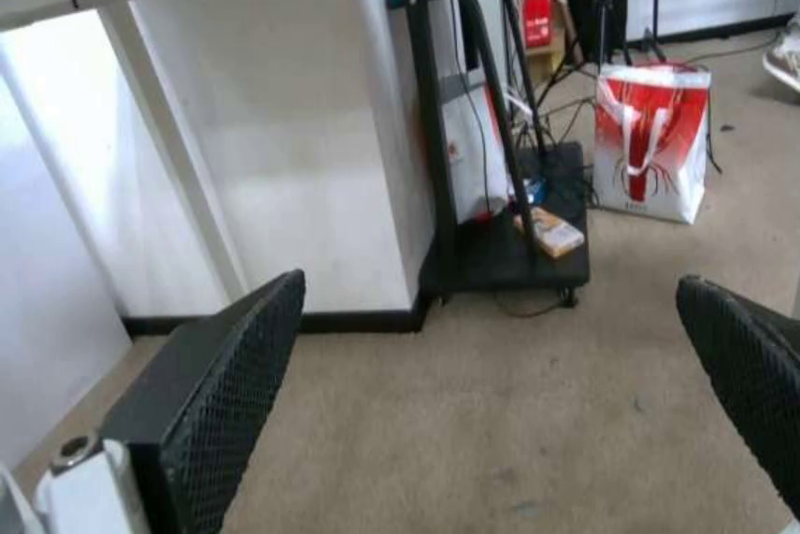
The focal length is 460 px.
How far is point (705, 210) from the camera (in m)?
1.26
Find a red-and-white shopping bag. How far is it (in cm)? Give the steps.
Location: (652, 106)
Edges: (596, 140), (705, 144)
Span in the image = sqrt((705 - 596)**2 + (144 - 140)**2) = 109 px
Real span ~ 28.1 cm
Depth = focal length * real span / span in the image = 460 * 28.1 / 109 = 118.6 cm
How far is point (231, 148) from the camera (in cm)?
100.1
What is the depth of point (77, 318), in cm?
114.5
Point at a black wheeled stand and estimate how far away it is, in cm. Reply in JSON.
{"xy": [475, 255], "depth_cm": 114.4}
